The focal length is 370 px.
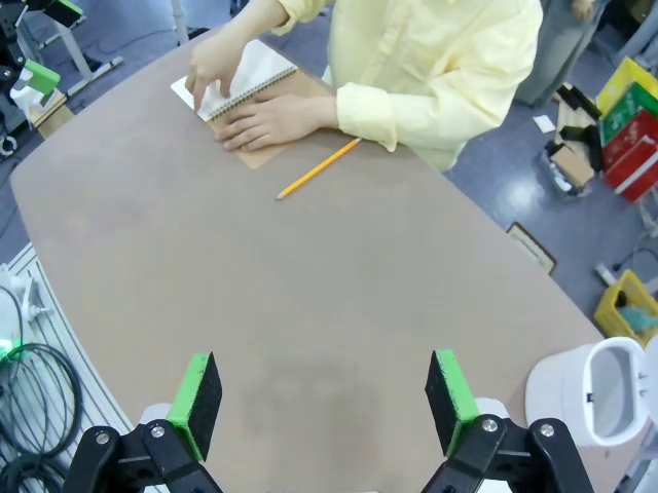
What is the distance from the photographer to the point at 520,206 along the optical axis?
65.02 inches

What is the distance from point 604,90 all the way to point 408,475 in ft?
9.142

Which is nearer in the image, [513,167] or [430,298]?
[430,298]

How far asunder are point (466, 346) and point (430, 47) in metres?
0.468

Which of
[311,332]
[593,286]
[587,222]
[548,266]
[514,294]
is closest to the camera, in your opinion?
[311,332]

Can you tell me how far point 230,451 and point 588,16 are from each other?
1998 millimetres

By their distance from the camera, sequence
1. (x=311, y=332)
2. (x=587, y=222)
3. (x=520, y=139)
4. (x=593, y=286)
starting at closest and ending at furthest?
(x=311, y=332), (x=593, y=286), (x=587, y=222), (x=520, y=139)

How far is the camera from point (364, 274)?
1.681 feet

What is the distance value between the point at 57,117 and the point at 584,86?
3354 mm

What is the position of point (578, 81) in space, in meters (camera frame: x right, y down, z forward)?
(1.853, -1.301, 2.115)

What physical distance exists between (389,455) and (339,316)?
0.640ft

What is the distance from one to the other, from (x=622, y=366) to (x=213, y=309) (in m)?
0.571

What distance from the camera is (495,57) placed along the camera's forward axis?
477mm

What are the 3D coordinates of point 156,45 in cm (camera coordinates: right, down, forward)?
(-110.1, -134.8, 193.9)

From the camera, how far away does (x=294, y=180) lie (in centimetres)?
56.1

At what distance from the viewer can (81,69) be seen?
176.7cm

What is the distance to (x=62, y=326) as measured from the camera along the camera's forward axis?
1.934 ft

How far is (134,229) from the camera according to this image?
517 millimetres

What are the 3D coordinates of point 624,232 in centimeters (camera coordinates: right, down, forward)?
(168.9, -13.7, 165.6)

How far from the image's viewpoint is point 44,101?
50.72 inches

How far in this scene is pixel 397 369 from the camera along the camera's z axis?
1.530ft

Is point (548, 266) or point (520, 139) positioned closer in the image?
point (548, 266)
